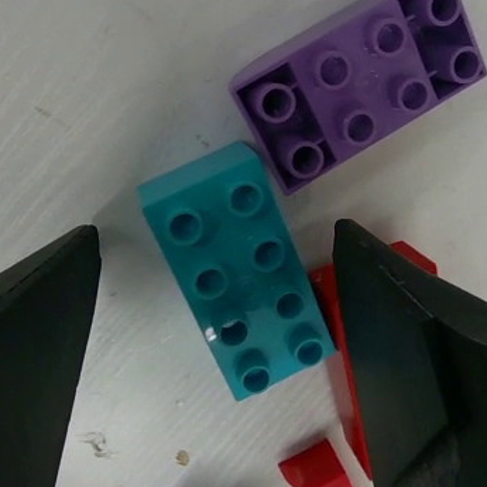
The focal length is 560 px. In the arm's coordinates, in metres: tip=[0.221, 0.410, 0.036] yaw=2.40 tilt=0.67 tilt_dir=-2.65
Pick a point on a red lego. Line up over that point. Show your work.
Red lego: pixel (315, 472)
Going straight down, the gripper lands at: (216, 236)
Error right in the image ≈ 0.030 m
Error up in the image ≈ -0.083 m
Image right, in the arm's axes = (cos(yaw), sin(yaw)) = (cos(2.40), sin(2.40)) = (-0.737, 0.675)
Image up, in the arm's axes = (-sin(yaw), cos(yaw)) = (-0.675, -0.737)
Move = error right × image right + error up × image up = 0.030 × (-0.737, 0.675) + (-0.083) × (-0.675, -0.737) = (0.034, 0.081) m
New position = tip + move = (0.221, 0.410) + (0.034, 0.081) = (0.255, 0.491) m
Length of the move = √(0.034² + 0.081²) = 0.088 m
Already lined up (within 0.02 m)? 0.088 ≥ 0.02, so no
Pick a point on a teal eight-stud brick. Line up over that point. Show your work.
Teal eight-stud brick: pixel (212, 213)
Going straight down, the gripper lands at: (216, 236)
Error right in the image ≈ -0.004 m
Error up in the image ≈ 0.010 m
Image right, in the arm's axes = (cos(yaw), sin(yaw)) = (cos(2.40), sin(2.40)) = (-0.737, 0.675)
Image up, in the arm's axes = (-sin(yaw), cos(yaw)) = (-0.675, -0.737)
Move = error right × image right + error up × image up = -0.004 × (-0.737, 0.675) + 0.010 × (-0.675, -0.737) = (-0.004, -0.010) m
New position = tip + move = (0.221, 0.410) + (-0.004, -0.010) = (0.217, 0.400) m
Length of the move = √((-0.004)² + (-0.010)²) = 0.011 m
Already lined up (within 0.02 m)? 0.011 < 0.02, so yes
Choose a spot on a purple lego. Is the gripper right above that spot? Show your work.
Purple lego: pixel (343, 83)
Going straight down, the gripper lands at: (216, 236)
Error right in the image ≈ 0.029 m
Error up in the image ≈ 0.041 m
Image right, in the arm's axes = (cos(yaw), sin(yaw)) = (cos(2.40), sin(2.40)) = (-0.737, 0.675)
Image up, in the arm's axes = (-sin(yaw), cos(yaw)) = (-0.675, -0.737)
Move = error right × image right + error up × image up = 0.029 × (-0.737, 0.675) + 0.041 × (-0.675, -0.737) = (-0.049, -0.011) m
New position = tip + move = (0.221, 0.410) + (-0.049, -0.011) = (0.172, 0.399) m
Length of the move = √((-0.049)² + (-0.011)²) = 0.050 m
Lined up (within 0.02 m)? 0.050 ≥ 0.02, so no
